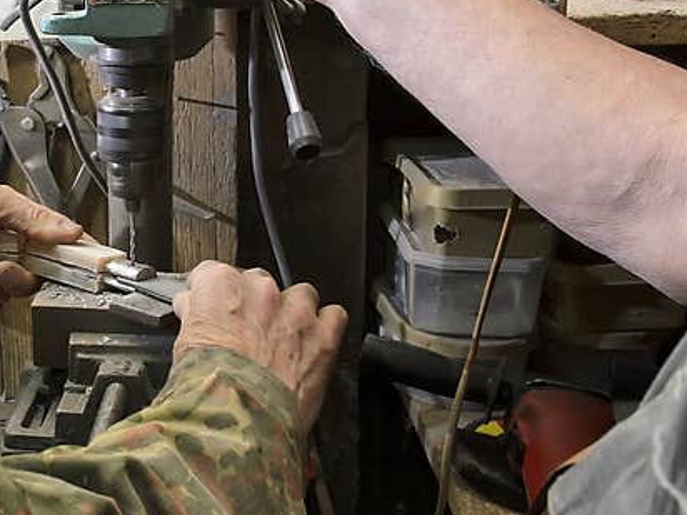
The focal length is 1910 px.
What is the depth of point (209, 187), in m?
1.728
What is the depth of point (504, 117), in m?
1.291
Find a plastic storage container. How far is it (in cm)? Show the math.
Location: (459, 202)
Edge pixels: (384, 155), (546, 257)
Size in the image = sqrt((546 - 384)**2 + (257 - 155)**2) = 191 px
Physical size ~ 16.0 cm
Distance = focal length * physical size / size in the image = 1910 * 16.0 / 191 = 160.0 cm
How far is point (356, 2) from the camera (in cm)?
137.8
